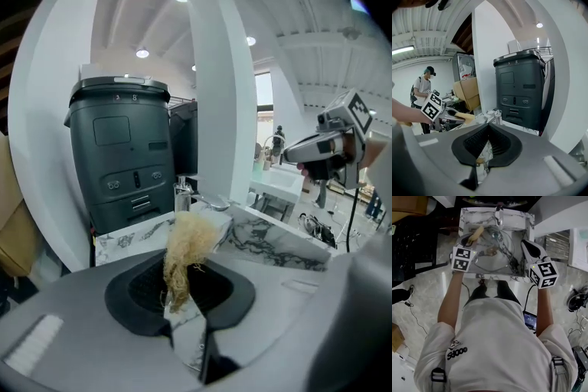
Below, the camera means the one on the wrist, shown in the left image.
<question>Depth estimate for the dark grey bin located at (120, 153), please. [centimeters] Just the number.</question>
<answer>43.0</answer>
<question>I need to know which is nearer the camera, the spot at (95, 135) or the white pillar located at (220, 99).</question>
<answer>spot at (95, 135)</answer>
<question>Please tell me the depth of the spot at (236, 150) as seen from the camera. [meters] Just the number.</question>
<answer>0.473</answer>
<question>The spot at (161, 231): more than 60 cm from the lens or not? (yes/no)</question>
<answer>No.</answer>
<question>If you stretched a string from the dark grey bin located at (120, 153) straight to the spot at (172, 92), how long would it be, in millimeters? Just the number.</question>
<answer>6127</answer>
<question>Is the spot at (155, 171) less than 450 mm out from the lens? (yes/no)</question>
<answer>No.</answer>
